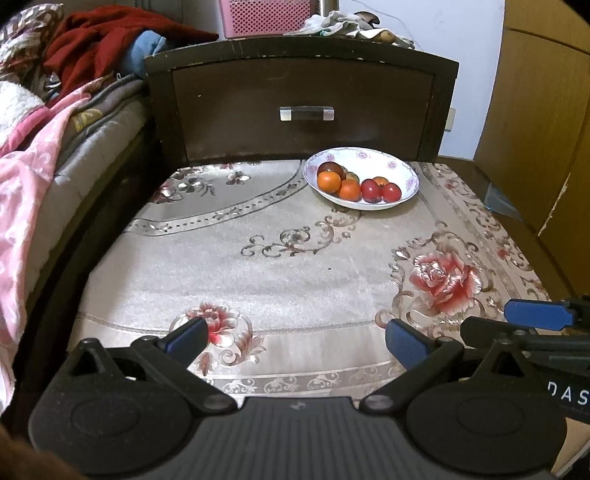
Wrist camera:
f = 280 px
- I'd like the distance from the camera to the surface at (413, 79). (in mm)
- ~379 mm
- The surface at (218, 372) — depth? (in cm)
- ~22.0 cm
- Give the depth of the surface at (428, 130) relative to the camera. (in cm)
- ~44.9 cm
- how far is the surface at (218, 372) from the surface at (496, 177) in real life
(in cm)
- ~101.4 cm
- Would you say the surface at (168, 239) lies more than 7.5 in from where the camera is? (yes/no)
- Yes
